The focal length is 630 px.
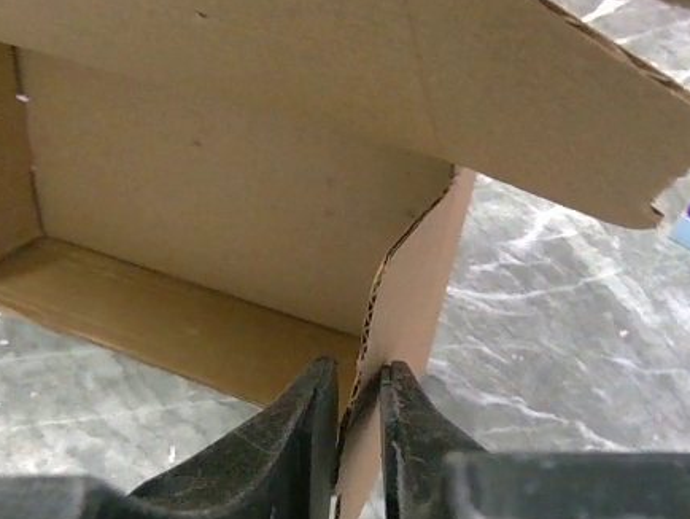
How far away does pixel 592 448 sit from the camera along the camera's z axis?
0.226 meters

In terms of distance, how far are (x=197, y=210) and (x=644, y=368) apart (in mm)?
182

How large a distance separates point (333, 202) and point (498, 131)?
0.333ft

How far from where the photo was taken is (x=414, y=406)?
11.1 cm

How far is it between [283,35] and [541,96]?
4.9 centimetres

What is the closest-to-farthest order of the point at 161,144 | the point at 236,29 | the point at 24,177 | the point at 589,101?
the point at 589,101, the point at 236,29, the point at 161,144, the point at 24,177

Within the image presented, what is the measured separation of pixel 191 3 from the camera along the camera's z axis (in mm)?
123

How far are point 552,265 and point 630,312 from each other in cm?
3.7

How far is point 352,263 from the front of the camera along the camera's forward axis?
0.221m

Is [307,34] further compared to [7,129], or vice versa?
[7,129]

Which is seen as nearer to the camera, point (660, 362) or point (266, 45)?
point (266, 45)

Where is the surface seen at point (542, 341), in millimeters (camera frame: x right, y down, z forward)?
(80, 33, 247)

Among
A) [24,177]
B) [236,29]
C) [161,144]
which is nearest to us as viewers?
[236,29]

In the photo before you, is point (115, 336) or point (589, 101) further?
point (115, 336)

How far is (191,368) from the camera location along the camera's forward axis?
22.5cm

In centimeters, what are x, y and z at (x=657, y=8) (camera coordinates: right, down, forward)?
(16.7, -13.4, 32.9)

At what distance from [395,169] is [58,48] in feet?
0.316

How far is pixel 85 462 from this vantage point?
239 mm

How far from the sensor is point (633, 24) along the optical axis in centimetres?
32.5

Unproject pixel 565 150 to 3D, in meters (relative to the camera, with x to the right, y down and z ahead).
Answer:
(0.039, -0.019, 0.111)

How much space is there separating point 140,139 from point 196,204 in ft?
0.095

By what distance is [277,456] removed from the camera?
87 mm

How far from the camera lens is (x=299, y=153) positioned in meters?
0.206
